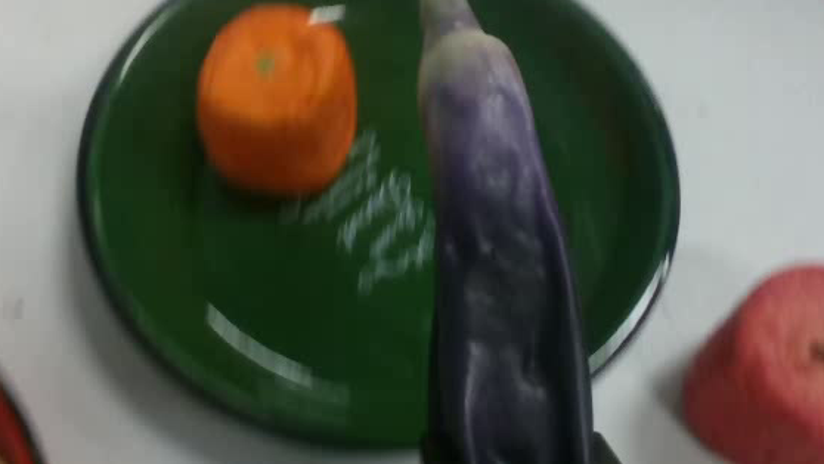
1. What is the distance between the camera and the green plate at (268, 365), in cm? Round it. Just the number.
34
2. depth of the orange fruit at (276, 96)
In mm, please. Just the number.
325
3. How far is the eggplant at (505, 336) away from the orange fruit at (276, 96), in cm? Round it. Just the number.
19
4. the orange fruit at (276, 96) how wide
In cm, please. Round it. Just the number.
6
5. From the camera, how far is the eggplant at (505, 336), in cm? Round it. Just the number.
16
